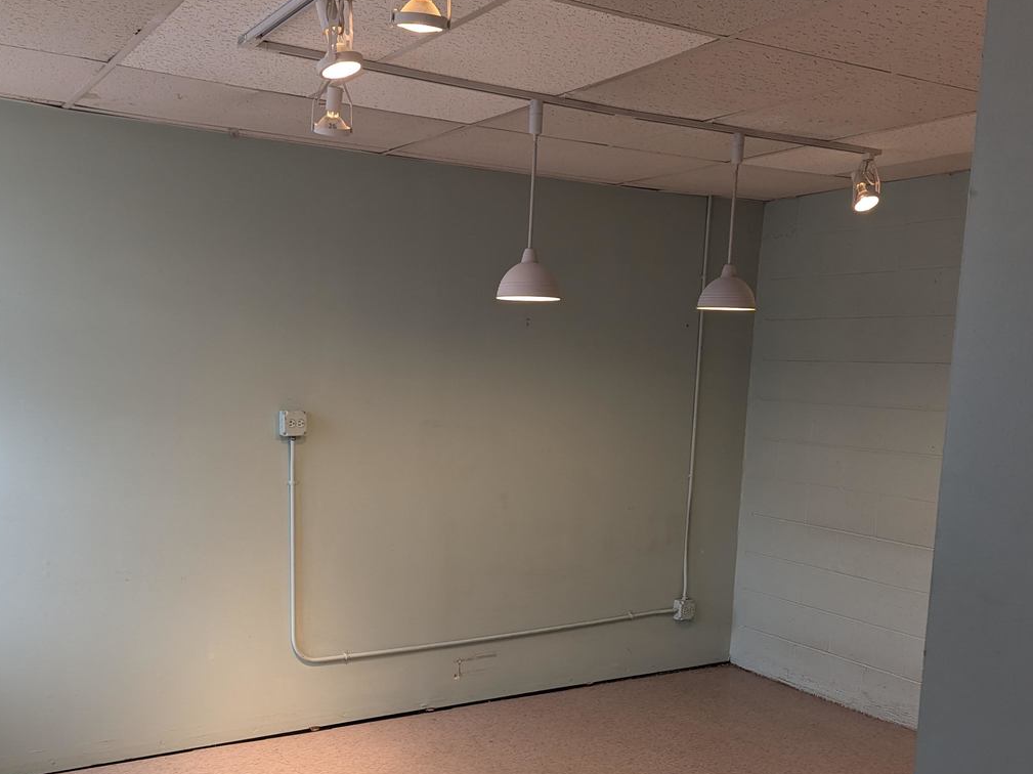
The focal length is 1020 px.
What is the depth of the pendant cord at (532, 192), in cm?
322.0
